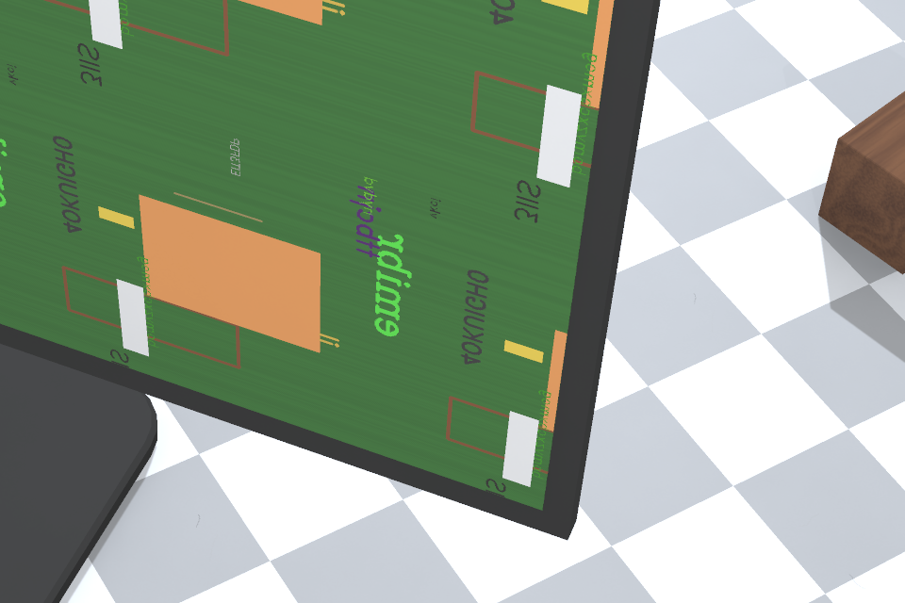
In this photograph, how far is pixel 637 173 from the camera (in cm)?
92.7

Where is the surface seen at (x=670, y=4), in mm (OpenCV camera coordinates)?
(105, -142, 1006)

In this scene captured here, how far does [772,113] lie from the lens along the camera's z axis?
0.958 metres

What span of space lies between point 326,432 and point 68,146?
4.72 inches

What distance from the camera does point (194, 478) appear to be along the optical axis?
804mm

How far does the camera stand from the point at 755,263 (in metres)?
0.895

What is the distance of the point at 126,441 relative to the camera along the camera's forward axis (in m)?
0.801

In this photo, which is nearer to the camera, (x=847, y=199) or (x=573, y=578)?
(x=573, y=578)

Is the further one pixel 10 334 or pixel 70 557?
pixel 70 557

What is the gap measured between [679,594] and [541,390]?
21.6 centimetres

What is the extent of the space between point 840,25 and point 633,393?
0.845 ft

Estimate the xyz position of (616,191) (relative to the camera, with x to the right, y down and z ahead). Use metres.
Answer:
(0.041, -0.027, 0.525)

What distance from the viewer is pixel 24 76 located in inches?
22.76

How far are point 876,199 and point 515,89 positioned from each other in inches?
15.91

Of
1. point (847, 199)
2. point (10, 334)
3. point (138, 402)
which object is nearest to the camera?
point (10, 334)

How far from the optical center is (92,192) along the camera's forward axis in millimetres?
602

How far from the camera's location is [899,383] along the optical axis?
854mm

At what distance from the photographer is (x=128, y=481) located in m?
0.792

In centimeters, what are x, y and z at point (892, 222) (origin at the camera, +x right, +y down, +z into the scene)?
(18.5, -3.3, 88.2)

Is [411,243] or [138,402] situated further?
[138,402]

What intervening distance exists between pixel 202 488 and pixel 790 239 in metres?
0.280

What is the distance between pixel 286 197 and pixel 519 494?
121 millimetres

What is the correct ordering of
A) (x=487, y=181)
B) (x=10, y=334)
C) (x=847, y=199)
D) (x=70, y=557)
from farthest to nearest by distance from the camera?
(x=847, y=199) → (x=70, y=557) → (x=10, y=334) → (x=487, y=181)
